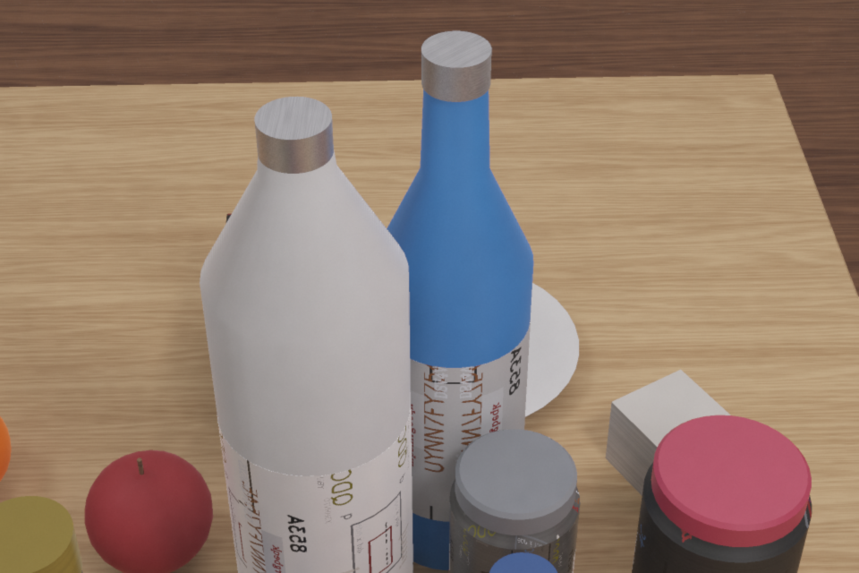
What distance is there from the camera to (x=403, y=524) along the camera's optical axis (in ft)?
2.289

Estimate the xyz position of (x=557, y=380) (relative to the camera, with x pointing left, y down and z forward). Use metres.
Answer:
(-0.077, 0.057, 0.887)

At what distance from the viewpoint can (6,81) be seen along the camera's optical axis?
2.402 meters

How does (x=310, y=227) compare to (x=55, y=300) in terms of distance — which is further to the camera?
(x=55, y=300)

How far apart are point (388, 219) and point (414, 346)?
344mm

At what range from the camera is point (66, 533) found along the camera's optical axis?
0.426 metres

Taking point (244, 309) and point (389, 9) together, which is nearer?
point (244, 309)

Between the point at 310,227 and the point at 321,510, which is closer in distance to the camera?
the point at 310,227

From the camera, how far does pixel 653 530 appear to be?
68.3cm

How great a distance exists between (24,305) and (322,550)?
377 millimetres

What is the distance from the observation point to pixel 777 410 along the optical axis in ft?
2.909

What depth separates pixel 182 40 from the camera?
249.9cm

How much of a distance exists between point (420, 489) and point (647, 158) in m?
0.418

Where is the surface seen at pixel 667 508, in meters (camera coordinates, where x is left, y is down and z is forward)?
(-0.108, 0.101, 0.670)

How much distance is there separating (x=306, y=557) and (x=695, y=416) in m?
0.255

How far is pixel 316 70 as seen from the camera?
242.7 centimetres

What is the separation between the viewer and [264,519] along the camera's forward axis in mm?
666
